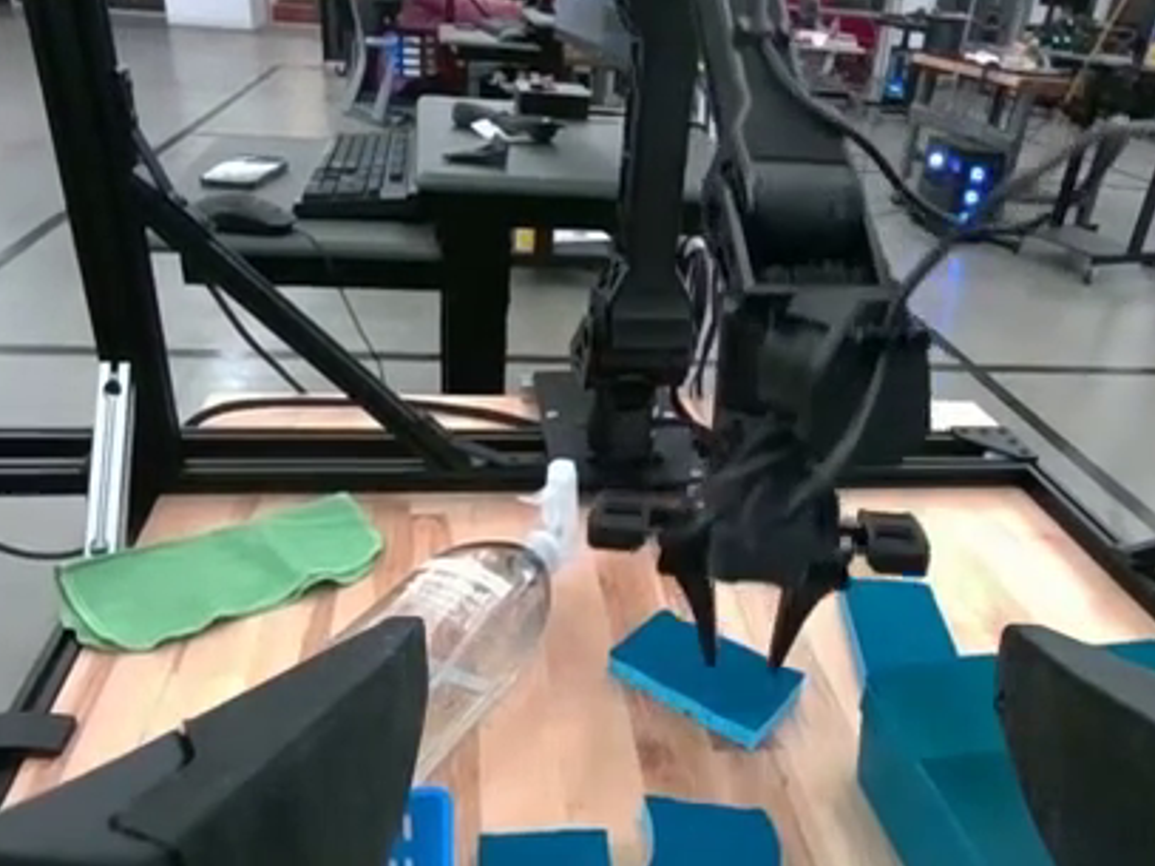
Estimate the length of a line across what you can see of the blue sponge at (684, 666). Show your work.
Actual span: about 10.8 cm
Edges: (627, 638), (782, 715)
Span in the image = sqrt((782 - 627)^2 + (715 - 638)^2) = 173 px
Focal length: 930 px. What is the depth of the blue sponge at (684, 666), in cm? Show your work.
Depth = focal length * actual span / span in the image = 930 * 10.8 / 173 = 58.1 cm
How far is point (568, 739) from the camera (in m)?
0.525
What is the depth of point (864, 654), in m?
0.604
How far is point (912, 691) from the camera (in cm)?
50.9
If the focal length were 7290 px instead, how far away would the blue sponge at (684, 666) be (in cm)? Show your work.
Depth = focal length * actual span / span in the image = 7290 * 10.8 / 173 = 455.1 cm
